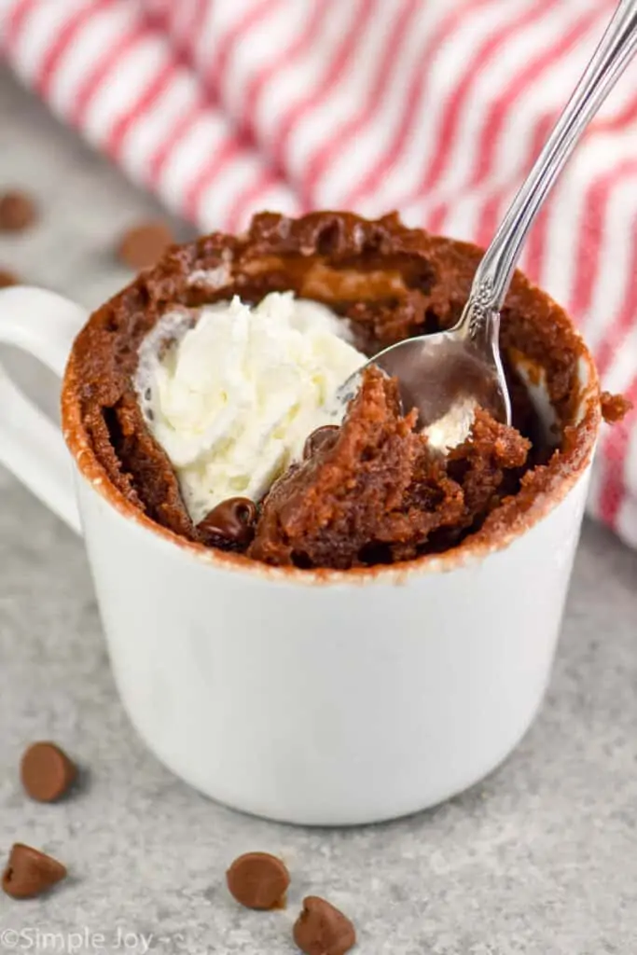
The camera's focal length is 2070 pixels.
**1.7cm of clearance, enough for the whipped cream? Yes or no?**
no

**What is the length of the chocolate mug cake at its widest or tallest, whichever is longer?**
8.6cm

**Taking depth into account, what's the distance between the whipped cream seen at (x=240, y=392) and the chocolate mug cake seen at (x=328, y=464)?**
2.8cm

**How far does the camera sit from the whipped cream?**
32.1cm

